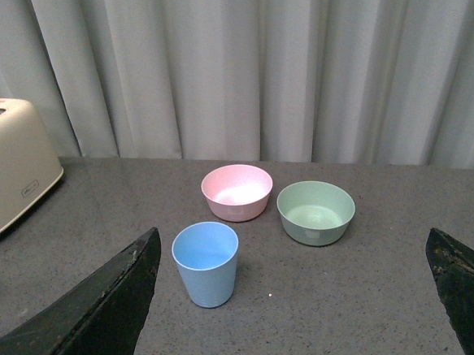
Is the cup at (205, 249) still farther away than 10 cm along the line the tool tip is pointing? Format: JSON -> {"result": true}
Compute the up-down displacement of the cup at (205, 249) from the gripper's pointing axis in the end effector's frame. [centimetres] Format: JSON Use signs: + is down. -> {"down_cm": 23.4}
How should I move, left or right, to get my gripper in line with the cup at (205, 249)? Format: JSON -> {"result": "left"}
